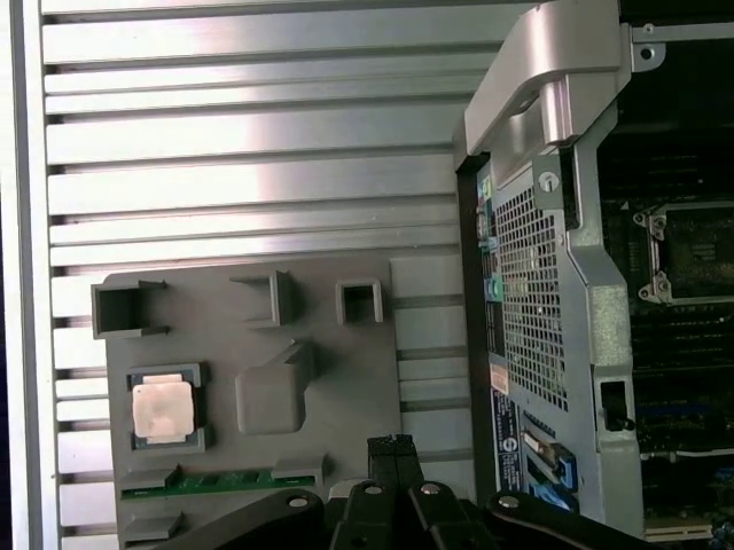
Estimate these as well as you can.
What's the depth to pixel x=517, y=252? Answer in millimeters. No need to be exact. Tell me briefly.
I'd estimate 263mm.

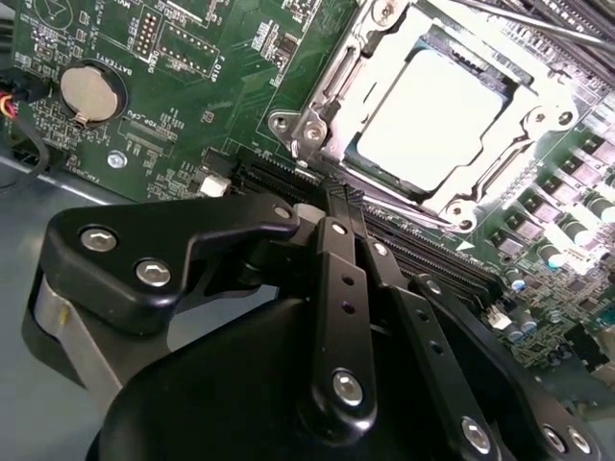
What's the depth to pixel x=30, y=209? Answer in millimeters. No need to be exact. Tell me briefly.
I'd estimate 142mm.

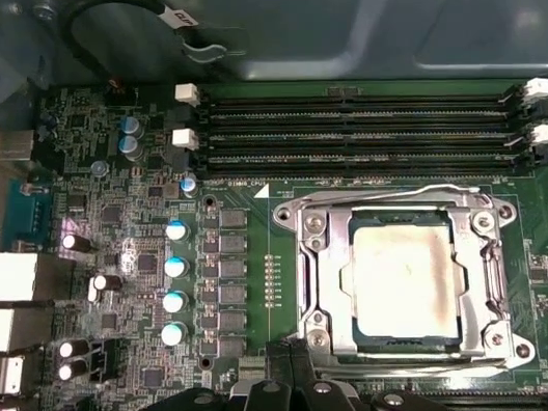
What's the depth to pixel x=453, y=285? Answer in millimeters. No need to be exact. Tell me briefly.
I'd estimate 164mm.

